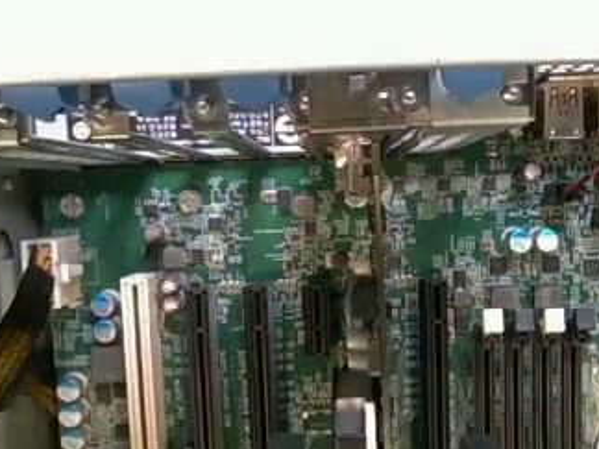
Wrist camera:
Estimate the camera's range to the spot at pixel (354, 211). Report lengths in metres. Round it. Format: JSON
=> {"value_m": 0.26}
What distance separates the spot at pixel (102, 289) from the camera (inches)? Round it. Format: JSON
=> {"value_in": 10}
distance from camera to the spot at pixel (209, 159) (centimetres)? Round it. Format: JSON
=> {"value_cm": 26}
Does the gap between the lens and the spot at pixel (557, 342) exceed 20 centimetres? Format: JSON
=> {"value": true}
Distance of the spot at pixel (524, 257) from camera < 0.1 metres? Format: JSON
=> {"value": false}
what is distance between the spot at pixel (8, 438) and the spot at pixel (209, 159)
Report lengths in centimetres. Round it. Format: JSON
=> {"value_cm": 12}
